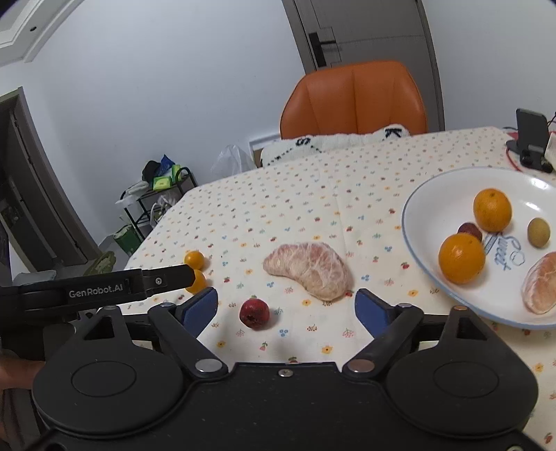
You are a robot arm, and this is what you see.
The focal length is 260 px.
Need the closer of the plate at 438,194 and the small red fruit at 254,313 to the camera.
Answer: small red fruit
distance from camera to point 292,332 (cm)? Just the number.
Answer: 19.4
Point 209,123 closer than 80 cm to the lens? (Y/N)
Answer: N.
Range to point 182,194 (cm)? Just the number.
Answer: 175.4
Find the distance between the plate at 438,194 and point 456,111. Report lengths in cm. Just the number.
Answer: 152.6
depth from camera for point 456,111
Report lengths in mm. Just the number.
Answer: 1240
